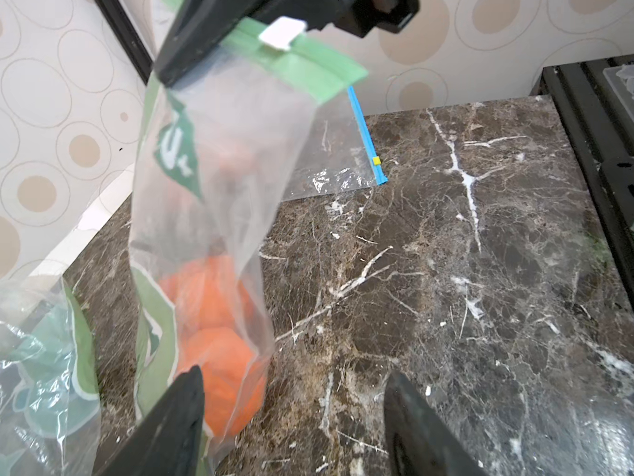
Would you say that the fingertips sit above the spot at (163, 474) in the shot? Yes.
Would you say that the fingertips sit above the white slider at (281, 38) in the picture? No.
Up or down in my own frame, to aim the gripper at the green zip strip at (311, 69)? It's up.
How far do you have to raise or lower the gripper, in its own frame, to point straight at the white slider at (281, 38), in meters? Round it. Move the gripper 0.09 m up.
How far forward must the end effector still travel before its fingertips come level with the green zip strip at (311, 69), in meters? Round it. Still 0.02 m.
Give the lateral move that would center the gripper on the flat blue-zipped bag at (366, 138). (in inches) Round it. I'd say 5 in to the right.
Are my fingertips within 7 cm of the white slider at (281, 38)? no
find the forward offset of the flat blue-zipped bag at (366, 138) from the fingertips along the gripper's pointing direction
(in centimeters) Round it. About 41 cm along the axis.
